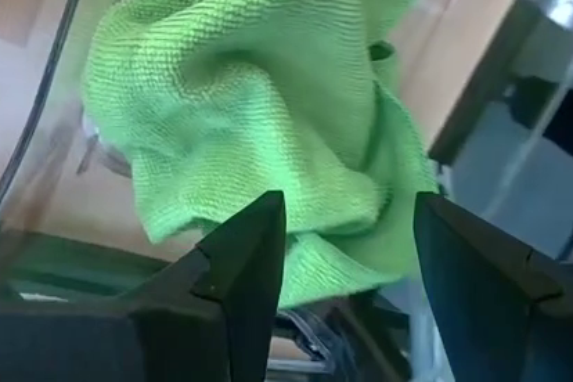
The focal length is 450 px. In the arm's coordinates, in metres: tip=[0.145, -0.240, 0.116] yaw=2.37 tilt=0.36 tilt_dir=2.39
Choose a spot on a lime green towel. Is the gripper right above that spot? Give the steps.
Lime green towel: pixel (263, 79)
Where the gripper would land: (292, 146)
Gap right in the image ≈ -0.008 m
Gap up in the image ≈ 0.023 m
Image right, in the arm's axes = (cos(yaw), sin(yaw)) = (cos(2.37), sin(2.37)) = (-0.717, 0.697)
Image up, in the arm's axes = (-sin(yaw), cos(yaw)) = (-0.697, -0.717)
Move = gap right × image right + gap up × image up = -0.008 × (-0.717, 0.697) + 0.023 × (-0.697, -0.717) = (-0.010, -0.022) m
Target = tip + move = (0.145, -0.240) + (-0.010, -0.022) = (0.135, -0.262) m
Length of the move = √((-0.010)² + (-0.022)²) = 0.024 m
Lined up (within 0.02 m)? 0.024 ≥ 0.02, so no
